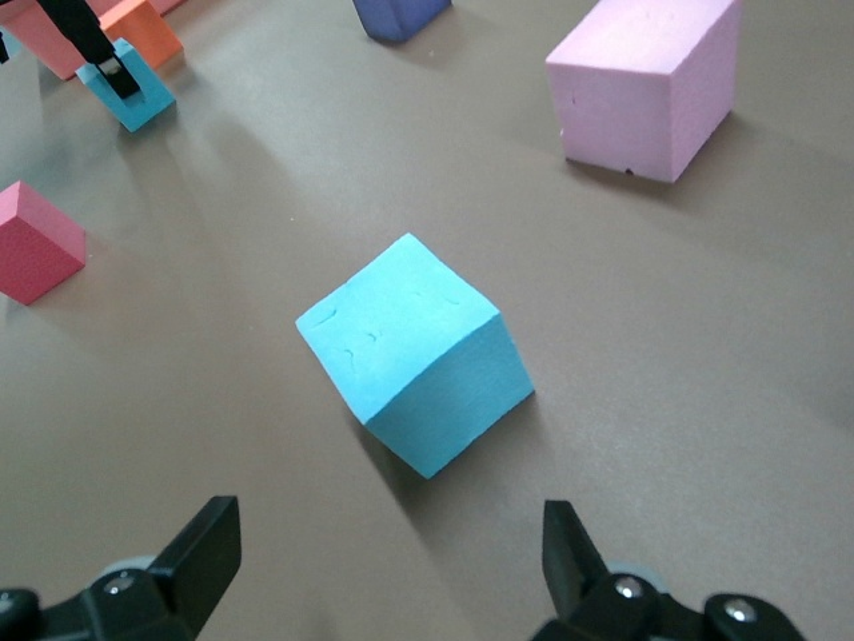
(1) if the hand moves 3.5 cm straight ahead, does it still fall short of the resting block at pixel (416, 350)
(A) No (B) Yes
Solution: (A)
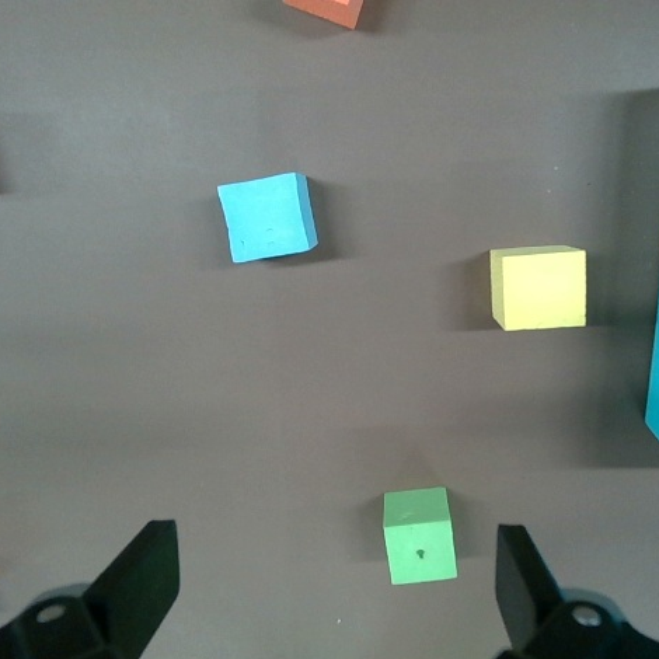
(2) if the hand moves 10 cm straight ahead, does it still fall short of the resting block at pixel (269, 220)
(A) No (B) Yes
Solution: (B)
